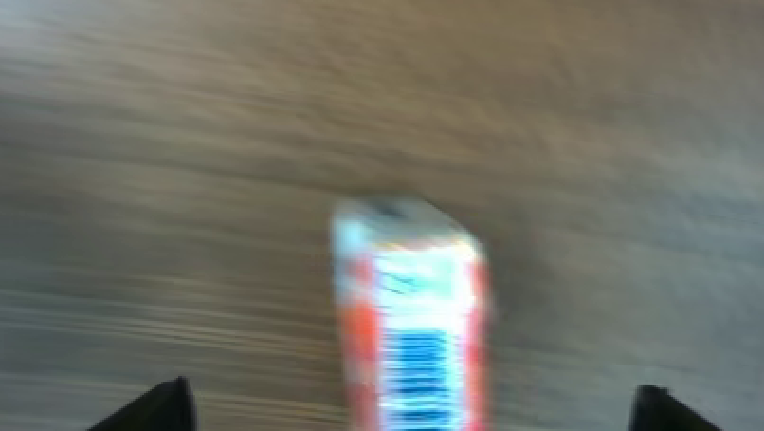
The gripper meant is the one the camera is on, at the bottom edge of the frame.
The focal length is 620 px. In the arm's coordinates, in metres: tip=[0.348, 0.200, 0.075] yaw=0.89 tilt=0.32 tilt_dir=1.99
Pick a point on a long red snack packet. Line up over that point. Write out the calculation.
Long red snack packet: pixel (410, 268)
Going straight down, the gripper lands at: (389, 340)
Error right in the image ≈ 0.004 m
Error up in the image ≈ 0.015 m
Image right, in the arm's axes = (cos(yaw), sin(yaw)) = (cos(0.89), sin(0.89)) = (0.629, 0.777)
Image up, in the arm's axes = (-sin(yaw), cos(yaw)) = (-0.777, 0.629)
Move = error right · image right + error up · image up = 0.004 · (0.629, 0.777) + 0.015 · (-0.777, 0.629) = (-0.009, 0.013) m
Target = tip + move = (0.348, 0.200) + (-0.009, 0.013) = (0.339, 0.213) m
Distance to move = √((-0.009)² + 0.013²) = 0.016 m
Lined up to begin with (within 0.02 m)? 0.016 < 0.02, so yes
